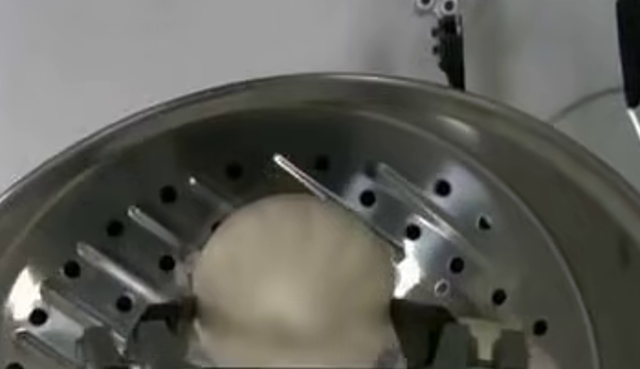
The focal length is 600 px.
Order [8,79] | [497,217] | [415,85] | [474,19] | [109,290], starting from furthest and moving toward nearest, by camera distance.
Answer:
[474,19] → [8,79] → [497,217] → [109,290] → [415,85]

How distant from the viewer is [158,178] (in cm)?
23.2

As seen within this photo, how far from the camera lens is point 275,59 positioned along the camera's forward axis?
15.66 inches

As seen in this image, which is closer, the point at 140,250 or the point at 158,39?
the point at 140,250

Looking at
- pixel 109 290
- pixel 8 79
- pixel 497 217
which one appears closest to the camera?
pixel 109 290

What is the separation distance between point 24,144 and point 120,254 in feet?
0.568

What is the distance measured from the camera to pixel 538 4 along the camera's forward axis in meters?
0.449

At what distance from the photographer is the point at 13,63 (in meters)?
0.354

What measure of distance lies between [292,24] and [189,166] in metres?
0.195

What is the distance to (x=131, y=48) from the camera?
373mm

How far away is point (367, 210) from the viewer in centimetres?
25.5

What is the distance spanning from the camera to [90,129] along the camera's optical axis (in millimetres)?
370

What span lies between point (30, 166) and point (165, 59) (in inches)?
4.28

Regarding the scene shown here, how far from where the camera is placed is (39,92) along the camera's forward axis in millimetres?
359

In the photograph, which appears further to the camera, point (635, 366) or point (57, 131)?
point (57, 131)

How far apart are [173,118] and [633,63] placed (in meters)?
0.303

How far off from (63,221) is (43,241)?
0.035ft

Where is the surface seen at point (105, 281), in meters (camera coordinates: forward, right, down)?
(0.232, -0.085, 0.038)

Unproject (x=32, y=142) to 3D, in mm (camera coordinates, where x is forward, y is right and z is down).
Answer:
(360, -180, -26)

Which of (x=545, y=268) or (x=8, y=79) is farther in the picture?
(x=8, y=79)

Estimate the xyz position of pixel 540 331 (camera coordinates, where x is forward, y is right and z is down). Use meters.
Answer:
(0.281, 0.098, 0.066)

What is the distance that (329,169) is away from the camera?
0.822ft
